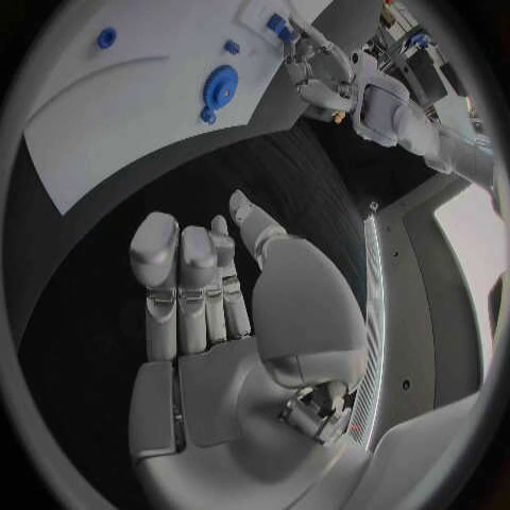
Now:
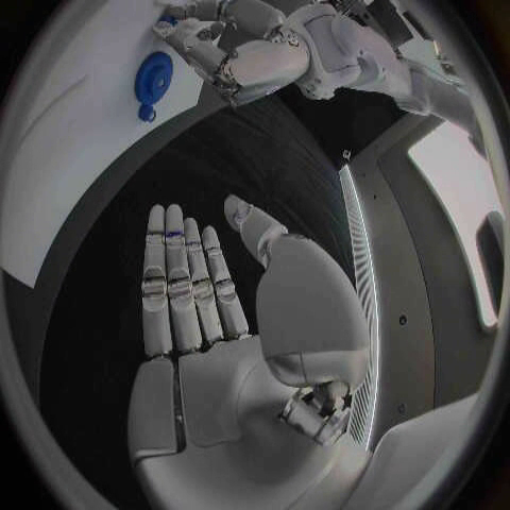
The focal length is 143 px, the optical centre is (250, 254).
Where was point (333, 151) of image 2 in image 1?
[361, 201]
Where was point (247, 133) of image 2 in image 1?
[282, 164]
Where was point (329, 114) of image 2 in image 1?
[362, 162]
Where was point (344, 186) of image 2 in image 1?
[367, 236]
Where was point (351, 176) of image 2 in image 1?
[375, 229]
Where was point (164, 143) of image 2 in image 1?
[213, 149]
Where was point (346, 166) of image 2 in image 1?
[372, 217]
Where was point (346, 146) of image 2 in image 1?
[375, 198]
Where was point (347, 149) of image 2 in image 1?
[376, 201]
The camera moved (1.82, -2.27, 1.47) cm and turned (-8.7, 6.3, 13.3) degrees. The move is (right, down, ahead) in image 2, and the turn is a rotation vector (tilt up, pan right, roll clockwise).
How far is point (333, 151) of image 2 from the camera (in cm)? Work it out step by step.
Match in image 1: (361, 201)
Lens distortion: too large to triangulate
Estimated depth ≈ 223.1 cm
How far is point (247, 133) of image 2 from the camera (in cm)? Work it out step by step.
Match in image 1: (282, 164)
Lens distortion: too large to triangulate
Estimated depth ≈ 107.6 cm
